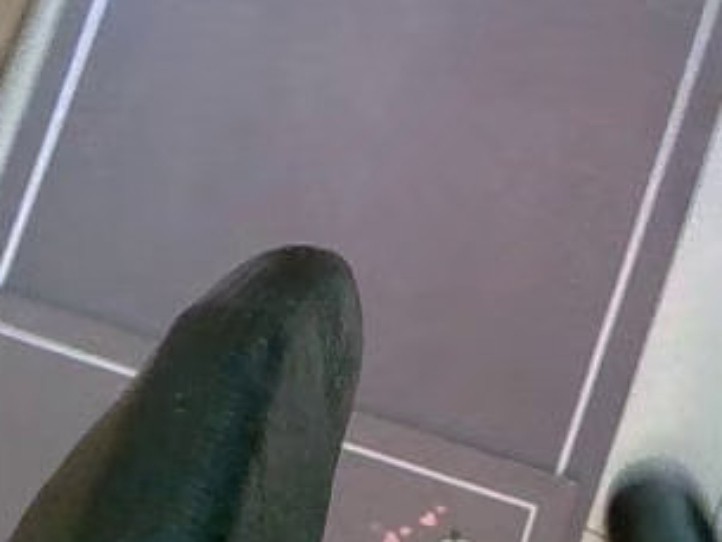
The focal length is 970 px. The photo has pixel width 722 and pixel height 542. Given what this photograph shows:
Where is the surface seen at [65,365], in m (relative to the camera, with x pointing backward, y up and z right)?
(-0.697, -0.064, -0.199)

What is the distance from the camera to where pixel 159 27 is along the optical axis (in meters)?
0.689

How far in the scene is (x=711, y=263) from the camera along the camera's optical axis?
2.004ft

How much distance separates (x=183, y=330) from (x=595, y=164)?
1.882ft

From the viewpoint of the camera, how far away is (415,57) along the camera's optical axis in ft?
2.129

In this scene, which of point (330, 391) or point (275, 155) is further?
point (275, 155)

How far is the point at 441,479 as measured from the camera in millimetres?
641

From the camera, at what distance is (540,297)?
0.631 metres

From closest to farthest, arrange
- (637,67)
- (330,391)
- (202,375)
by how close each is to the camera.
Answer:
(202,375), (330,391), (637,67)

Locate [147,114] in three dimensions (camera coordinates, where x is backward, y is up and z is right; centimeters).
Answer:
(-69.0, 10.9, -14.5)

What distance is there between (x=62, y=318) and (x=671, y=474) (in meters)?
0.425

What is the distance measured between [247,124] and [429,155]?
128 mm

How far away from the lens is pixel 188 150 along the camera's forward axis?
68.2 centimetres

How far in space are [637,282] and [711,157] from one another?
0.097 m

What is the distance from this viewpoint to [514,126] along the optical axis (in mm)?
635

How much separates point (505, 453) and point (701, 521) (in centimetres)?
13.2

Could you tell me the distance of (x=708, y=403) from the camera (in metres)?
0.610

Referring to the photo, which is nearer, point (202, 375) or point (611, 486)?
point (202, 375)

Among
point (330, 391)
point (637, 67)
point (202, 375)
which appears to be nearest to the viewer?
point (202, 375)

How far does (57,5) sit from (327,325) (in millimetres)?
673

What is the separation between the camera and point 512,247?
2.084 feet

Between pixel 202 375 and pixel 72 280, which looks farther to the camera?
pixel 72 280

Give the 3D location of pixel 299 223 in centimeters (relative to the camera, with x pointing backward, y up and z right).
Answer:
(-66.5, 3.3, -4.0)
